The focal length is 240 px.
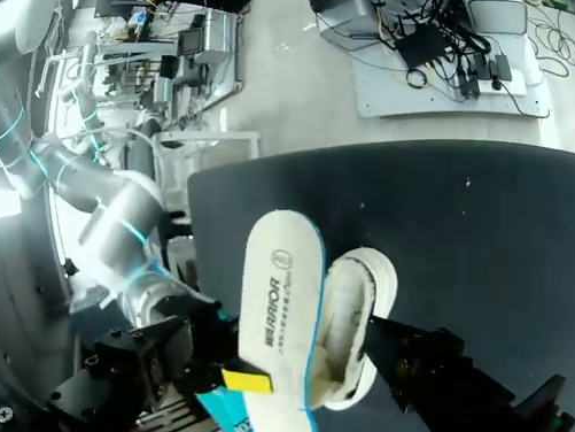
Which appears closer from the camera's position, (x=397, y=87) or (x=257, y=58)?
(x=397, y=87)

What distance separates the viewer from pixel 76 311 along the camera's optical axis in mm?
1166

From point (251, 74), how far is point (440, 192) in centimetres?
166.8

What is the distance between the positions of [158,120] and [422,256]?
3.420 meters

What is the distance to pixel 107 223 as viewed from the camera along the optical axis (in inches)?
10.51

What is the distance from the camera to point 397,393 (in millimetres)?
63

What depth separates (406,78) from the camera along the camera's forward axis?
74.5 centimetres

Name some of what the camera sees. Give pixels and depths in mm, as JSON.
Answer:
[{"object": "shoe", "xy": [351, 321], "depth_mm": 296}, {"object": "insole", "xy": [277, 316], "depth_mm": 150}]

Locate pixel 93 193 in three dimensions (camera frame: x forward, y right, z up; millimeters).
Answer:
(295, -306, 44)

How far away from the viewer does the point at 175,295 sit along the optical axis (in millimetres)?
275

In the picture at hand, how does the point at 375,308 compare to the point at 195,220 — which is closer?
the point at 375,308

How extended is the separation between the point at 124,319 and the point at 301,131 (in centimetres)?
182.0

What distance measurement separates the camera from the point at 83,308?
120.8 centimetres

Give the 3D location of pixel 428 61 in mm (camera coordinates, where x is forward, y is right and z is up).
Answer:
(646, 520, 579)

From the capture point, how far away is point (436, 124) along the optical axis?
2.518 ft

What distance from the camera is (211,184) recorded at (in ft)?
1.818

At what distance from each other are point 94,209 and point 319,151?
0.363 m

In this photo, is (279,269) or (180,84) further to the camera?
(180,84)
